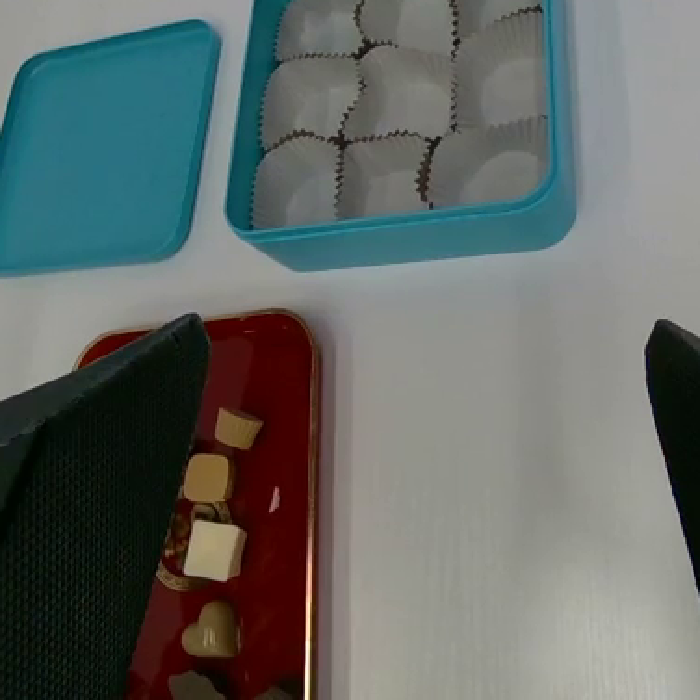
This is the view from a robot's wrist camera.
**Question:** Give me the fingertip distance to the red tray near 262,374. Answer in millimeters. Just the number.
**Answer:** 289

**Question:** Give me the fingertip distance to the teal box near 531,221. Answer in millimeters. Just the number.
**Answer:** 217

